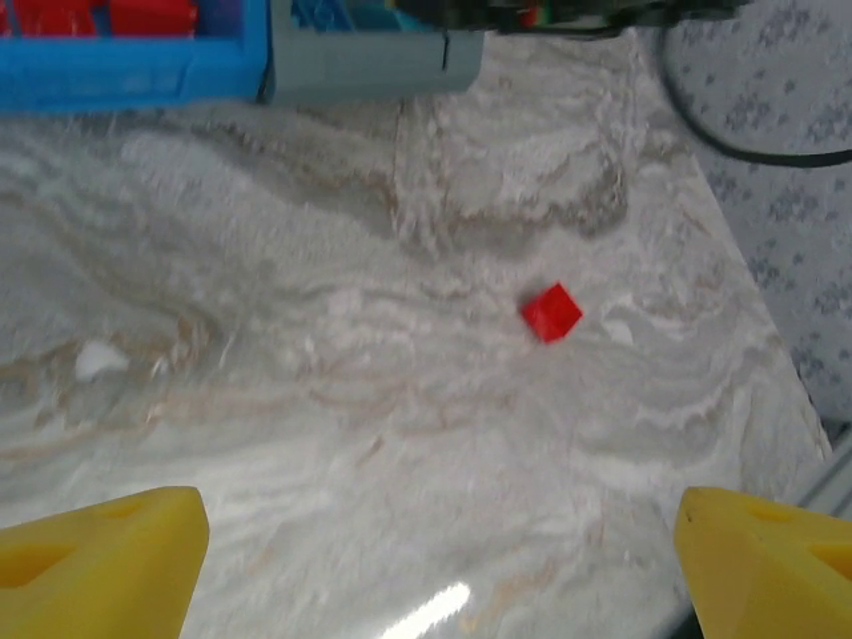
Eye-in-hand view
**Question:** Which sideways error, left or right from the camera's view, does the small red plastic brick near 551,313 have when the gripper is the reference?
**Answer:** Right

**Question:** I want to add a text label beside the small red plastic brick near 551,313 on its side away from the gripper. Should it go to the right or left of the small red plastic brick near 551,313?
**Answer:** Right

